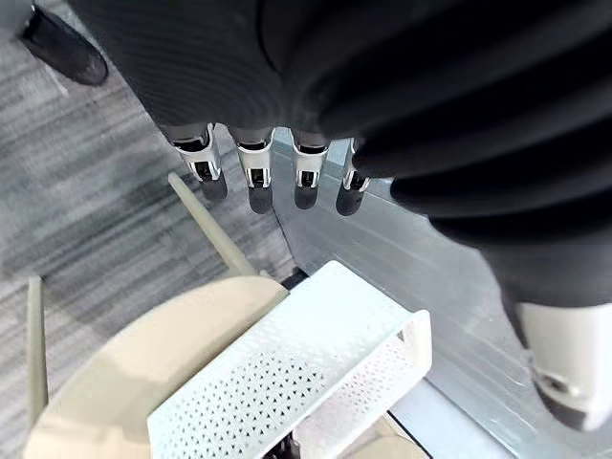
Not the pixel distance, the real one: how far is the surface at (384, 14) from the basket near (316, 355)?
31.2 centimeters

Find the distance between the basket near (316, 355) and the camera.
31.4 centimeters

What depth would a depth sensor at the camera report for the surface at (143, 199)?
74.0 centimeters

